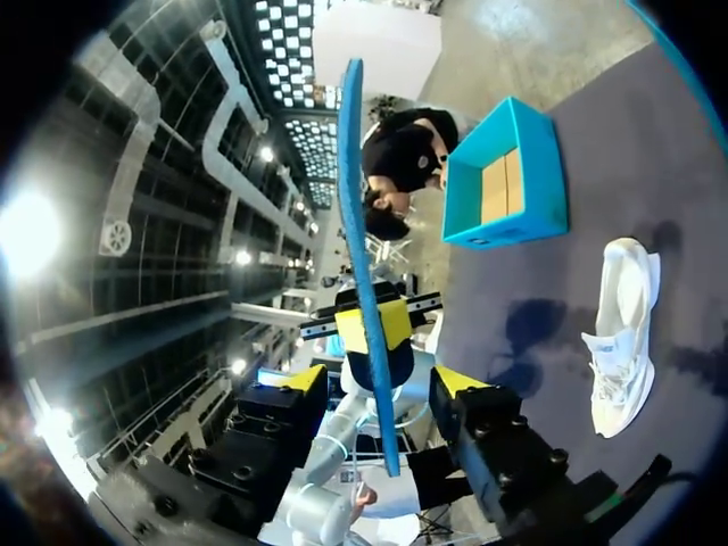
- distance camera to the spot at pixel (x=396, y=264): 478.7 cm
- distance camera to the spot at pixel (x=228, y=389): 544.4 cm
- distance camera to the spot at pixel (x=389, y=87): 441.6 cm
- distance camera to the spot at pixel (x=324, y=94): 514.8 cm
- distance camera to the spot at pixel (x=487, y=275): 66.9 cm
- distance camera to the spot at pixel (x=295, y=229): 733.2 cm
